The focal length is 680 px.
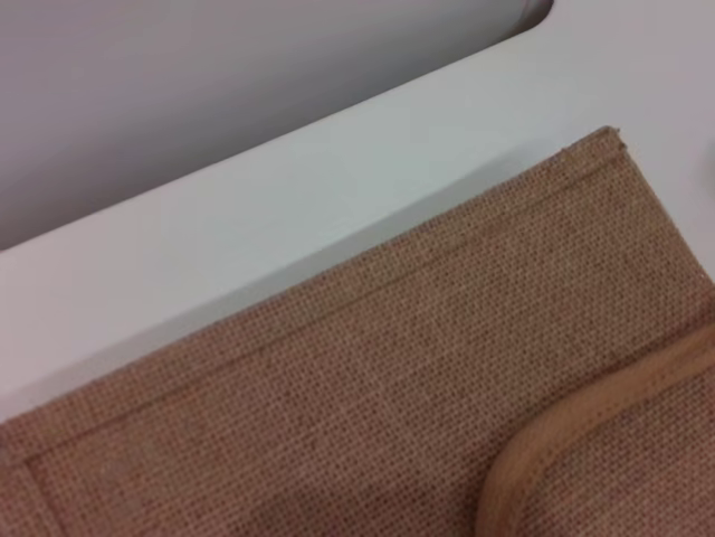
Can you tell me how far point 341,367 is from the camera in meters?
0.22

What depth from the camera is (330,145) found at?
0.28 metres

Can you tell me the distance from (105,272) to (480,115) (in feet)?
0.56

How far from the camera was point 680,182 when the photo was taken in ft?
0.99

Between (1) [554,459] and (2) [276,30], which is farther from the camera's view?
(2) [276,30]

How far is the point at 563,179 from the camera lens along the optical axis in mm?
259

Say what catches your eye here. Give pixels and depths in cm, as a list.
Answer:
- strap (568,422): 22.0 cm

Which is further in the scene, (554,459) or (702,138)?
(702,138)

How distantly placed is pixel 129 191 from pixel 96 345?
0.351ft

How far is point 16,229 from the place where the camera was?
0.29m

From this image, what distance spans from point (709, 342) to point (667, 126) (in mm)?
118

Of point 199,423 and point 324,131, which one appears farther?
point 324,131

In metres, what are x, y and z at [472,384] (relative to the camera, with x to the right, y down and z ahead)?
(0.041, 0.038, 0.229)

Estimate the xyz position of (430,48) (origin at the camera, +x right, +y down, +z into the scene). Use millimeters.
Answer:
(43, -120, 367)

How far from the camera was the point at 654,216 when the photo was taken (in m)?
0.26

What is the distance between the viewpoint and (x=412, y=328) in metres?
0.23

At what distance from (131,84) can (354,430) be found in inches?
6.42

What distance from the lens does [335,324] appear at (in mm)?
229
